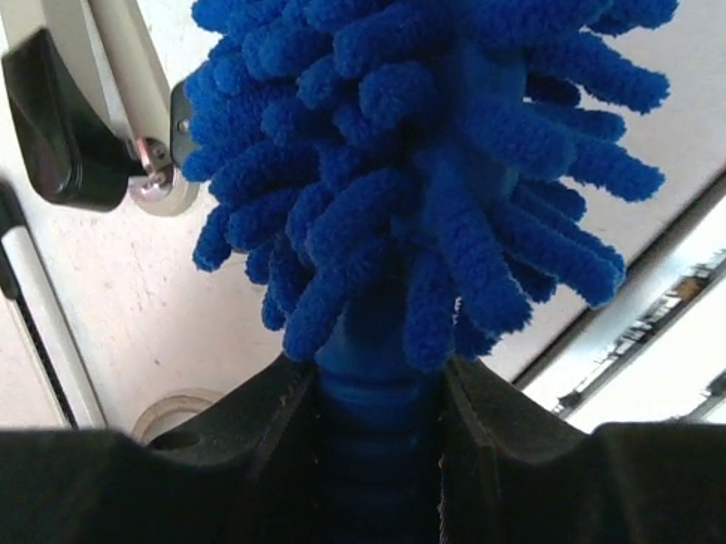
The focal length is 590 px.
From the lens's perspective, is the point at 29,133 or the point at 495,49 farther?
the point at 29,133

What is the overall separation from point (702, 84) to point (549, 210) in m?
0.113

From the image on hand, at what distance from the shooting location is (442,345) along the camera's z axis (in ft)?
0.304

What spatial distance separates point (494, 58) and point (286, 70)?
34mm

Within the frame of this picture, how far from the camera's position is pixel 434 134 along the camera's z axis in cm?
9.3

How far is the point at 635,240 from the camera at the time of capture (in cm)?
19.2

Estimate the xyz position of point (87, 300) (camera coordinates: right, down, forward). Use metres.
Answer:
(-0.139, 0.014, 0.301)

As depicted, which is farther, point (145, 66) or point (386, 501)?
point (145, 66)

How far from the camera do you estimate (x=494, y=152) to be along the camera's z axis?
0.088 m

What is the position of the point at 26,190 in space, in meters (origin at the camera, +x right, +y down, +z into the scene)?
(-0.173, -0.042, 0.304)

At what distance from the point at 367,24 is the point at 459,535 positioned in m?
0.078

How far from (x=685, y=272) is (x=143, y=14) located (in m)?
0.241

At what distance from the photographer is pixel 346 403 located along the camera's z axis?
4.20 inches

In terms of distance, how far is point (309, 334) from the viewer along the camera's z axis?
0.100 meters

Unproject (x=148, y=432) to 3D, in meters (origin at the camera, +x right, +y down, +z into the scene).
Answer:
(-0.105, 0.079, 0.292)

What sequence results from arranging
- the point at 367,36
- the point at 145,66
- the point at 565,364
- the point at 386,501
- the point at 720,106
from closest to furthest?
the point at 367,36
the point at 386,501
the point at 720,106
the point at 565,364
the point at 145,66

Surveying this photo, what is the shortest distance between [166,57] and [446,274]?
0.211m

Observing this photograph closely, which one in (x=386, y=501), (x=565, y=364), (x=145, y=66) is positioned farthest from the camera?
(x=145, y=66)

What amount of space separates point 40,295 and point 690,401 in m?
0.297

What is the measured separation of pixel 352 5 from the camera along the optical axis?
0.290 feet

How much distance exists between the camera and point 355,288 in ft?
0.320

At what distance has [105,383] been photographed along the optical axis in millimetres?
307

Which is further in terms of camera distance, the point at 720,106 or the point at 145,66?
the point at 145,66
